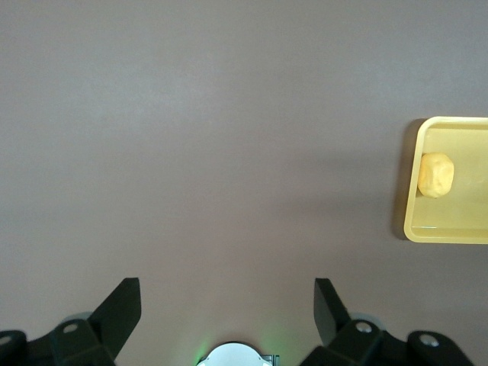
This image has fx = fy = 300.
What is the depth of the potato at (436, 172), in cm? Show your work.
Physical span ~ 8.7 cm
Edge pixels: (433, 196), (439, 153)
Span in pixels = sqrt((439 - 433)**2 + (196 - 153)**2) = 43 px
Depth = focal length * physical span / span in pixels = 300 * 8.7 / 43 = 60.7 cm
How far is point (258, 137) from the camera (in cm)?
61.1
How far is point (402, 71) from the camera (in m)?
0.575
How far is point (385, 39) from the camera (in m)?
0.563
